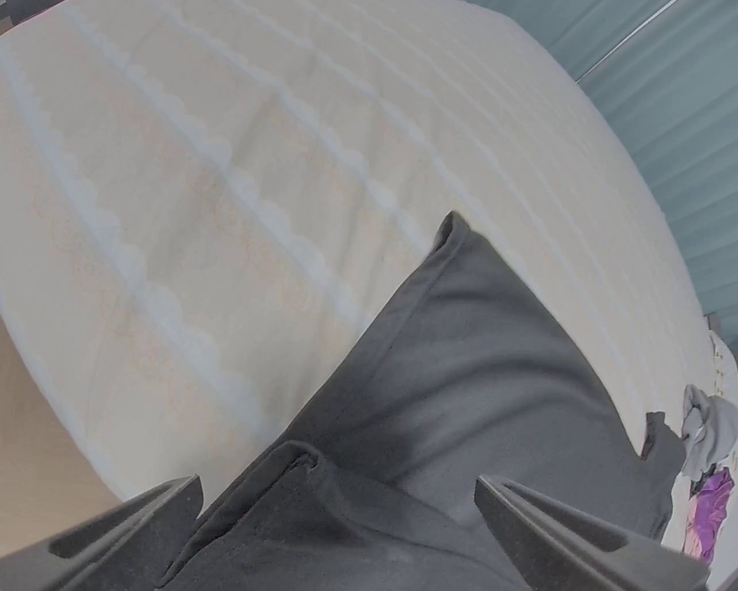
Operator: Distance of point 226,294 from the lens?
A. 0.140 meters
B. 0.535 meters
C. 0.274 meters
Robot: A
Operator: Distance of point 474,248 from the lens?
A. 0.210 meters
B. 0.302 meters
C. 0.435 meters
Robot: A
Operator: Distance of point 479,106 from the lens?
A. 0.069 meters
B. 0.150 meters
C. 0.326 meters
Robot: C
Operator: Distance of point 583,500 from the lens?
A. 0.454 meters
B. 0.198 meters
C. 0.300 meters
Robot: B
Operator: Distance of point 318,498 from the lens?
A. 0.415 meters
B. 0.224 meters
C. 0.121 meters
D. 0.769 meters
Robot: C
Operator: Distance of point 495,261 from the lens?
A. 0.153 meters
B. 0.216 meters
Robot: B
